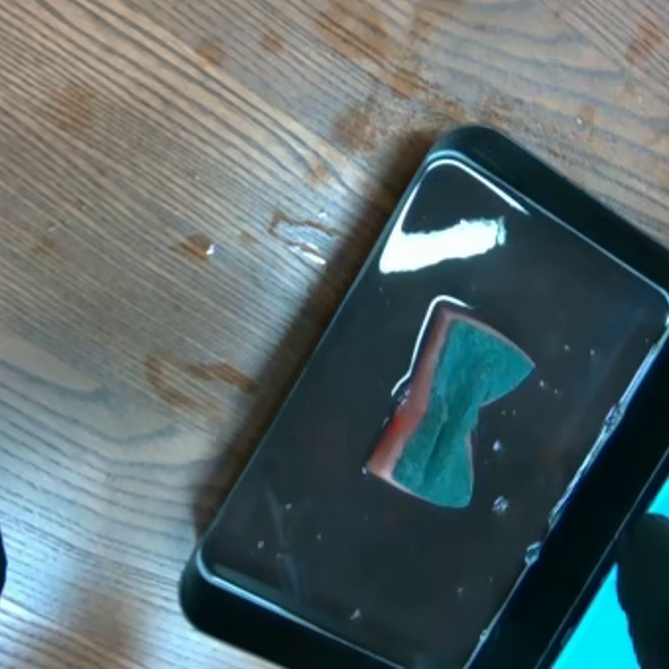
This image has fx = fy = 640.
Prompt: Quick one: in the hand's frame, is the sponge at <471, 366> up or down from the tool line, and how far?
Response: down by 10.2 cm

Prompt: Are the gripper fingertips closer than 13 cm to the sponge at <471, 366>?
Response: no

